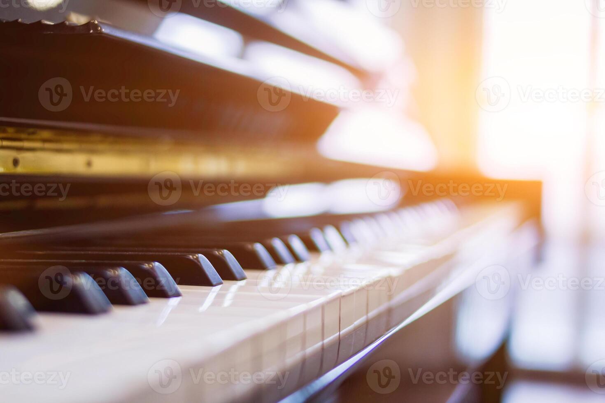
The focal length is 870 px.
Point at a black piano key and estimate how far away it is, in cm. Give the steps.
Location: (210, 253)
Endpoints: (69, 249), (243, 269)
Size in the image = sqrt((243 - 69)^2 + (269 - 249)^2) = 175 px
Physical size ≈ 7.5 cm
Distance = focal length * physical size / size in the image = 870 * 7.5 / 175 = 37.3 cm
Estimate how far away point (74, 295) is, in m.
0.291
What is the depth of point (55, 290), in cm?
29.5
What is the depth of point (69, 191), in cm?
40.9
